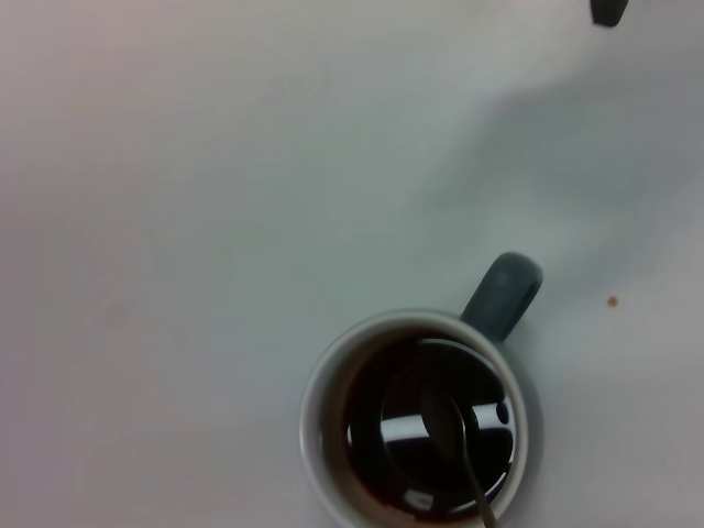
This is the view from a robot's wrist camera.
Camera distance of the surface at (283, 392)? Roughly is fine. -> The surface at (283, 392) has a depth from the camera of 33 centimeters.
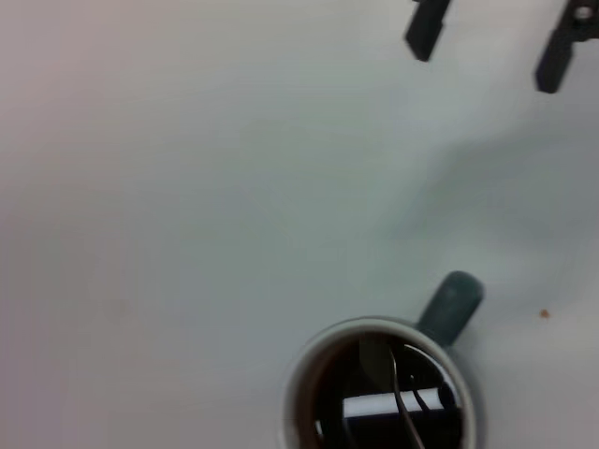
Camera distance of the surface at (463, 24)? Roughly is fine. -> The surface at (463, 24) has a depth from the camera of 36 centimeters.
